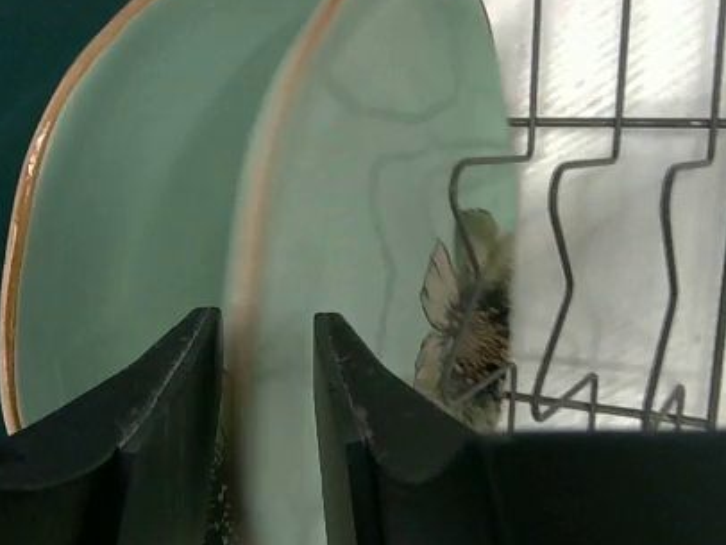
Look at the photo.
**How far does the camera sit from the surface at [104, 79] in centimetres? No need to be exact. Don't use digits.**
fifteen centimetres

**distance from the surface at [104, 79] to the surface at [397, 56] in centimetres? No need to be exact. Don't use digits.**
eight centimetres

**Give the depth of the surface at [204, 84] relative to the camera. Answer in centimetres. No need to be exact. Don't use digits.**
seventeen centimetres

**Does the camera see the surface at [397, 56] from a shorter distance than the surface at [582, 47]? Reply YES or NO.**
YES

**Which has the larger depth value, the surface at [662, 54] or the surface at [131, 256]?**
the surface at [662, 54]

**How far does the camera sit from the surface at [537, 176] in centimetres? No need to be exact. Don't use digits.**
twenty-nine centimetres

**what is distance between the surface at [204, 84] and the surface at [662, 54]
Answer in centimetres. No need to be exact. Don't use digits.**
nineteen centimetres

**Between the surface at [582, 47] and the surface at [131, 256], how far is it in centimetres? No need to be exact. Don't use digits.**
twenty centimetres

